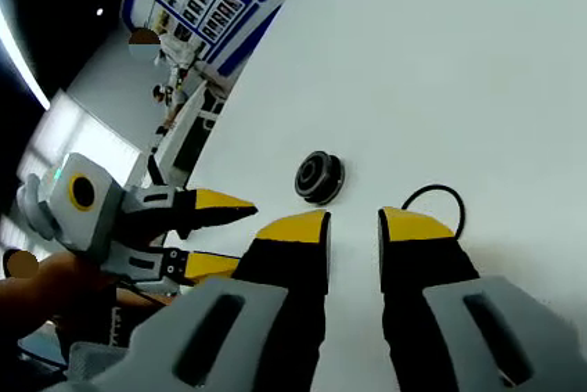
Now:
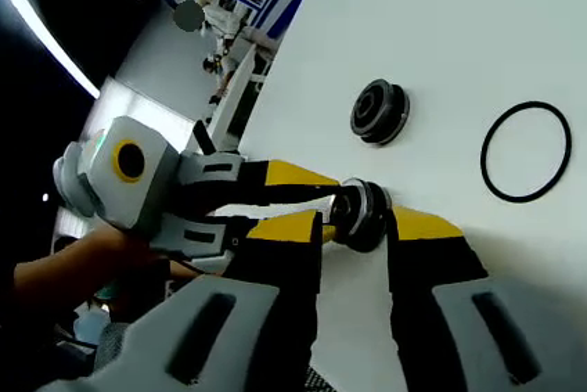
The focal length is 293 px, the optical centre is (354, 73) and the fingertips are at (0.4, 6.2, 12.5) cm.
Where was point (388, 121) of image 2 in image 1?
[326, 186]
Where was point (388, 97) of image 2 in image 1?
[327, 167]
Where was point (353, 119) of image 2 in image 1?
[297, 182]
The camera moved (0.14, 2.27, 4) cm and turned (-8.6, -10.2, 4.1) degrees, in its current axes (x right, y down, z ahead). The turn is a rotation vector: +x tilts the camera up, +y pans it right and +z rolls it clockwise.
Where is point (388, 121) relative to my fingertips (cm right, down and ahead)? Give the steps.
Match in image 1: (326, 186)
Lens distortion: too large to triangulate
Estimated depth ≈ 18.2 cm
Right of the camera = (x − centre x) × depth ÷ focal length = (388 − 354) × 18.2 ÷ 293 = 2.1 cm
Down from the camera = (y − centre y) × depth ÷ focal length = (121 − 73) × 18.2 ÷ 293 = 3.0 cm
From the fingertips = (right, down, depth) − fingertips = (2.1, 3.0, 18.2) − (0.4, 6.2, 12.5) = (1.7, -3.2, 5.7) cm
Is that point where the fingertips would close? no
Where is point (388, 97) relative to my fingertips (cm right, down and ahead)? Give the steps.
Match in image 1: (327, 167)
Lens distortion: too large to triangulate
Estimated depth ≈ 18.3 cm
Right of the camera = (x − centre x) × depth ÷ focal length = (388 − 354) × 18.3 ÷ 293 = 2.1 cm
Down from the camera = (y − centre y) × depth ÷ focal length = (97 − 73) × 18.3 ÷ 293 = 1.5 cm
From the fingertips = (right, down, depth) − fingertips = (2.1, 1.5, 18.3) − (0.4, 6.2, 12.5) = (1.7, -4.7, 5.8) cm
Is that point where the fingertips would close? no
